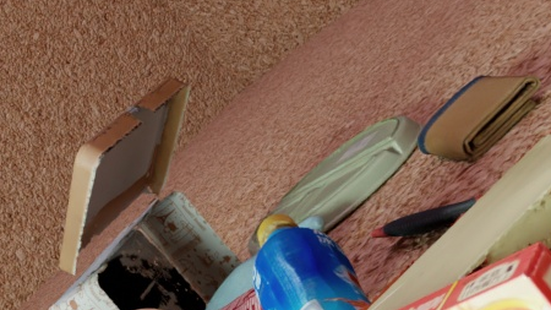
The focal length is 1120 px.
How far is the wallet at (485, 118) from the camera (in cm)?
96.3
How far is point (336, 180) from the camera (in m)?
1.167
